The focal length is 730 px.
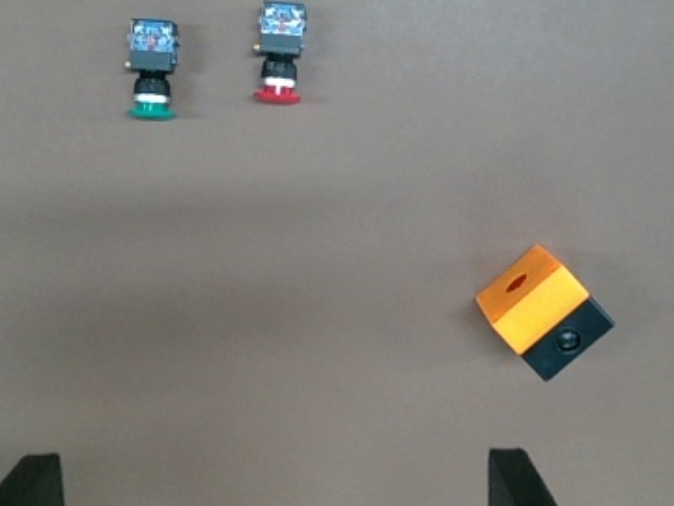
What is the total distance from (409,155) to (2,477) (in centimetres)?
47.4

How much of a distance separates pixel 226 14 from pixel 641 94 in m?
0.347

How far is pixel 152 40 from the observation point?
1.822 feet

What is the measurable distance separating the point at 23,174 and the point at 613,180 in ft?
1.640

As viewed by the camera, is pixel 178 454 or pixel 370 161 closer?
pixel 370 161

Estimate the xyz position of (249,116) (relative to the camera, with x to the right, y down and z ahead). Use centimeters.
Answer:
(-7.3, -11.4, 59.6)

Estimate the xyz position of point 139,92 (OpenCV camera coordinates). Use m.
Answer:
(-0.158, -0.128, 0.566)

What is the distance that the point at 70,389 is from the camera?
25.76 inches

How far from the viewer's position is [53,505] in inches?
6.12

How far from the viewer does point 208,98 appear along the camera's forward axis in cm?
59.2

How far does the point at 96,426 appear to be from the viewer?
663 mm

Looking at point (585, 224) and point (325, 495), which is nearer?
point (585, 224)

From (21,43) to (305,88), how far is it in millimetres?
239

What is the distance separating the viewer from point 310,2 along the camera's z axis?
574 millimetres

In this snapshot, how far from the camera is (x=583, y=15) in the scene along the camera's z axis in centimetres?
57.4

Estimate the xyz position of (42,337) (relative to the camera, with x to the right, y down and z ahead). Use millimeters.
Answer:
(-262, 74, 643)

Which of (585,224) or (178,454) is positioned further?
(178,454)

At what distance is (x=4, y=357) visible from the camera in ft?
2.123

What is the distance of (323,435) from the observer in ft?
2.178

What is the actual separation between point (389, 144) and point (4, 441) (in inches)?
17.37

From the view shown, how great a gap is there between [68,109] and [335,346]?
0.305m
